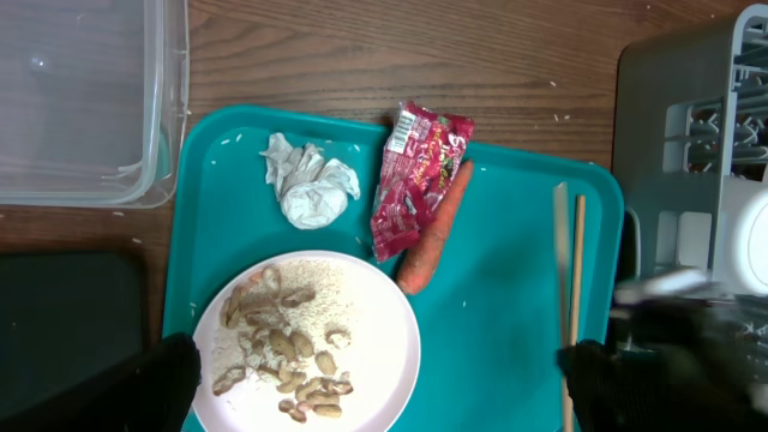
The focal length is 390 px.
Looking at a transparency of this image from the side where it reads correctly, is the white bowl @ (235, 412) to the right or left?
left
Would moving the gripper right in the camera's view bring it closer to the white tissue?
no
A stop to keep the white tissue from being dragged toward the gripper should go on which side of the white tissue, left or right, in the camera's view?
right
